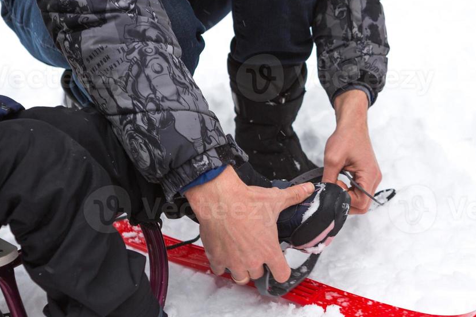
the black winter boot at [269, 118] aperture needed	10 cm
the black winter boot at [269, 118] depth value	105 cm
